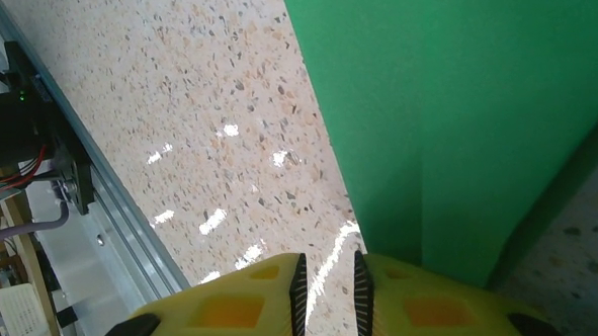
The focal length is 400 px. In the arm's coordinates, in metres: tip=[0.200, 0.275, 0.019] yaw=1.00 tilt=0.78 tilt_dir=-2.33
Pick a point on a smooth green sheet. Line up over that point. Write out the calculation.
Smooth green sheet: at (468, 14)
Where the gripper would land: (365, 248)
Gap right in the image ≈ 0.023 m
Gap up in the image ≈ 0.059 m
Image right, in the arm's axes = (cos(yaw), sin(yaw)) = (cos(1.00), sin(1.00)) = (0.540, 0.841)
Image up, in the arm's axes = (-sin(yaw), cos(yaw)) = (-0.841, 0.540)
Move = gap right × image right + gap up × image up = 0.023 × (0.540, 0.841) + 0.059 × (-0.841, 0.540) = (-0.037, 0.051) m
Target = tip + move = (0.200, 0.275) + (-0.037, 0.051) = (0.163, 0.326) m
Distance to move = √((-0.037)² + 0.051²) = 0.063 m
Lined up before the move (within 0.02 m)? 0.063 ≥ 0.02, so no
